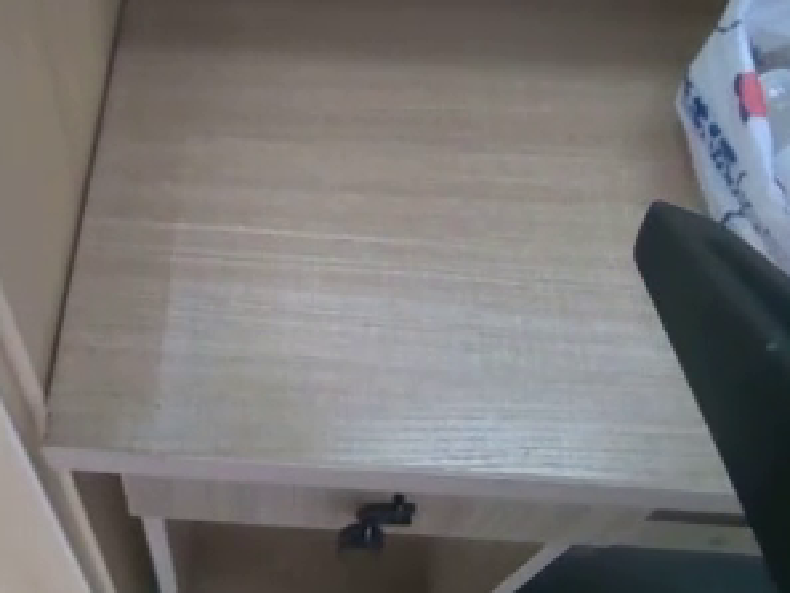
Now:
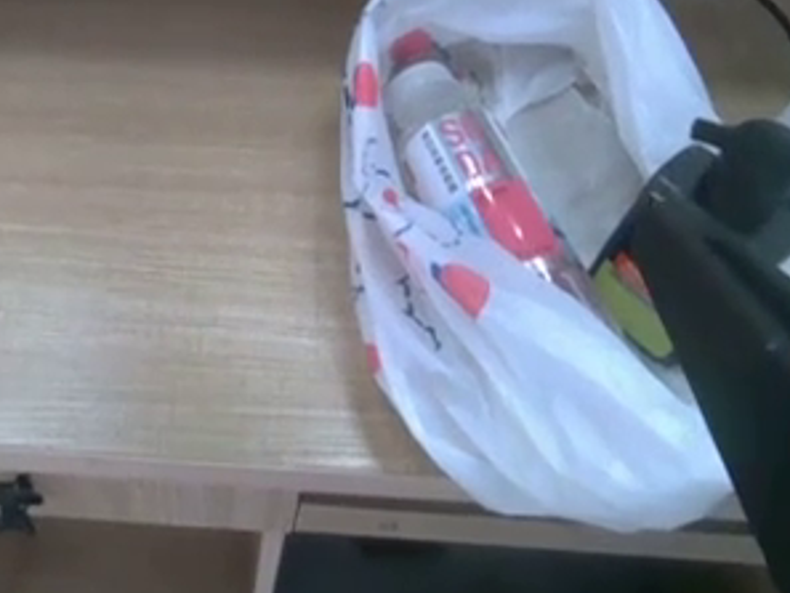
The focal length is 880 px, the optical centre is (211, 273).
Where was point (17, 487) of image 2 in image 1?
[400, 509]
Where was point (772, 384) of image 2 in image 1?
on the gripper
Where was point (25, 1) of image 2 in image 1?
[310, 3]
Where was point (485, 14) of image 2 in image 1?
out of view
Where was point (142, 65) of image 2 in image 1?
[447, 70]
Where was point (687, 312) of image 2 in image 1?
on the gripper
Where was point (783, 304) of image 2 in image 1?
on the gripper
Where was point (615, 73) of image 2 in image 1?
out of view
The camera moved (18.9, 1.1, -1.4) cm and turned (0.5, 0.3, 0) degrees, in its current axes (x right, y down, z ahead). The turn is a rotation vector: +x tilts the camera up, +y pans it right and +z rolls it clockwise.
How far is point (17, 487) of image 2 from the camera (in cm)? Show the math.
Same point in image 1: (400, 509)
Lens distortion: small
With the camera's turn undone = (400, 509) rotated by (-0.5, -0.3, 0) degrees = (396, 517)
Parallax in x = 396 - 17 = 379 px
Pixels from centre = 396 - 211 = 185 px
Depth = (focal length · move right - pixels from centre · move ahead) / parallax = (880 · 18.9 - 185 · (-1.4)) / 379 = (16632 - (-259)) / 379 = 16891 / 379 = 44.6 cm
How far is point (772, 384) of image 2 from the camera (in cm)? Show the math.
Same point in image 1: it moves with the camera, so can't triangulate
Estimated depth ≈ 9.7 cm
